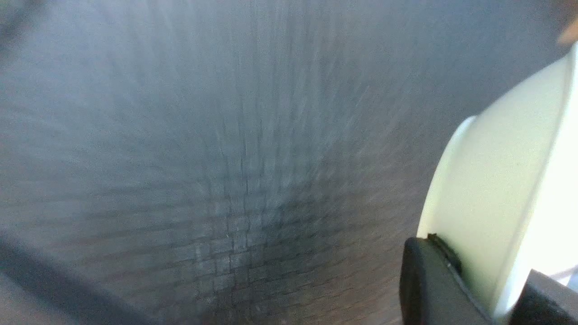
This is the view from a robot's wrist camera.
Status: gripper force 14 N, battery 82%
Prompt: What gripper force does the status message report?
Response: The gripper force is 14 N.

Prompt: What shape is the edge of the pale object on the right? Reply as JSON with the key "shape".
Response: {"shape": "curved"}

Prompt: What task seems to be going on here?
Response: Holding or moving a white object

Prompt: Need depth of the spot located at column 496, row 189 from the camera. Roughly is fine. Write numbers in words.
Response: ten centimetres

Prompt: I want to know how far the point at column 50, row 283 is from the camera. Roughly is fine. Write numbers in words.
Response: twenty centimetres

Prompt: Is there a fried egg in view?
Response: No, there isn't.

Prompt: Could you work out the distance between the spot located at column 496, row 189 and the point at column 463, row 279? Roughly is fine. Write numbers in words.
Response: two centimetres

